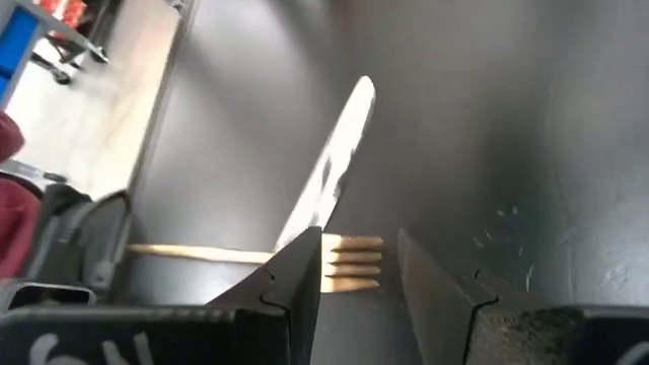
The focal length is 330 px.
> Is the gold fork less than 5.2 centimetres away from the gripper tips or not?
yes
